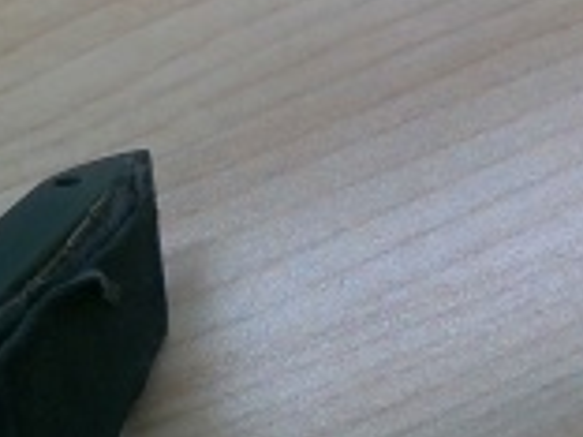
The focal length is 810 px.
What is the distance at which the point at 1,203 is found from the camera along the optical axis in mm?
116

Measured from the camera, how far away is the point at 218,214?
11.1 cm

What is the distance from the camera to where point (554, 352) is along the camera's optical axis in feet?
0.32

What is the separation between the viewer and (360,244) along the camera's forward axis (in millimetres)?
106

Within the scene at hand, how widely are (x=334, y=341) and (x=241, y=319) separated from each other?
0.01 metres

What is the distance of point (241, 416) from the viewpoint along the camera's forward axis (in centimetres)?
10.0

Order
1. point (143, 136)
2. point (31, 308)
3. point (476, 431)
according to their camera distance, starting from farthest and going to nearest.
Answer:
point (143, 136) → point (476, 431) → point (31, 308)

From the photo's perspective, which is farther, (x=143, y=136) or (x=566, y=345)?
(x=143, y=136)

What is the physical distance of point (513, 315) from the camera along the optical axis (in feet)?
0.33

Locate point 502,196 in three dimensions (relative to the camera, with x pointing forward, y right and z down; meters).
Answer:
(0.106, 0.028, -0.003)

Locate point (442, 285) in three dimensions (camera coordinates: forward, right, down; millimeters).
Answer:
(102, 20, 9)

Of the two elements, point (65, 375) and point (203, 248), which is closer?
point (65, 375)

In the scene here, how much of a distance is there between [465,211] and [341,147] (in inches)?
0.76

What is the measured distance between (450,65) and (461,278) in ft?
0.11

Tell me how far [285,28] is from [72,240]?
58mm

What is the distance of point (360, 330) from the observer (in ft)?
0.33

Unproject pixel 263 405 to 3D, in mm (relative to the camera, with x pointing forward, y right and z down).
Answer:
(100, -3, 22)

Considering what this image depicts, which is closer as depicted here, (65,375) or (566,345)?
(65,375)

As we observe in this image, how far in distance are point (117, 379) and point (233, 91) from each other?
50 millimetres

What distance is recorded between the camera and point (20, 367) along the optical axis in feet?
0.22

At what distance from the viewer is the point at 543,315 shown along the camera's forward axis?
0.324 ft

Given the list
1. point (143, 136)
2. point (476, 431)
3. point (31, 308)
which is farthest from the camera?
point (143, 136)
